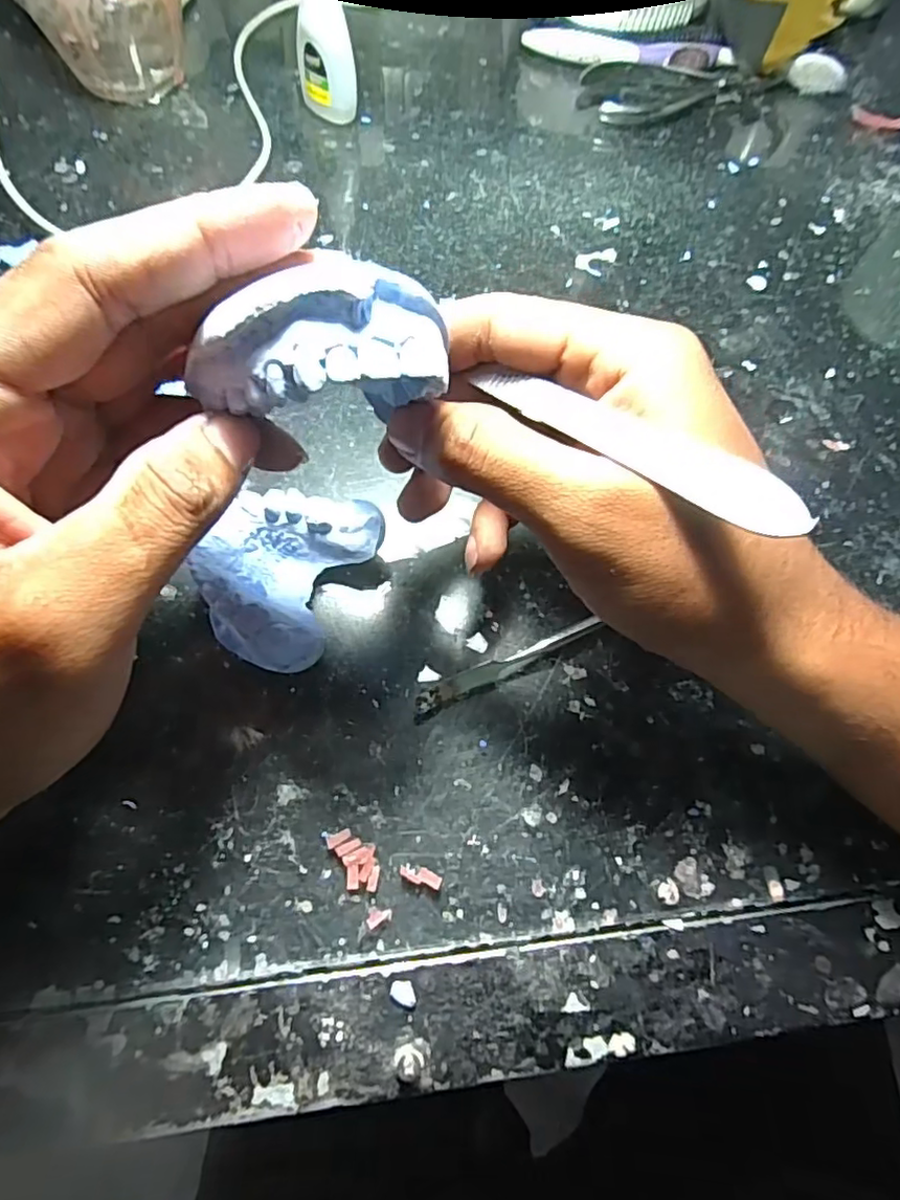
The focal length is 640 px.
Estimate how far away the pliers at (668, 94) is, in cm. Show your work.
Opposite edges: (580, 73), (784, 82)
Actual size across the view ≈ 11.9 cm
Size in the image = √((784 − 580)² + (82 − 73)²) = 204 px
Distance from the camera = focal length × actual size ÷ size in the image = 640 × 11.9 ÷ 204 = 37.3 cm
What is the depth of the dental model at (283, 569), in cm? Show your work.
Opposite edges: (360, 500), (265, 670)
Actual size across the view ≈ 6.9 cm
Size in the image = √((360 − 265)² + (670 − 500)²) = 195 px
Distance from the camera = focal length × actual size ÷ size in the image = 640 × 6.9 ÷ 195 = 22.6 cm
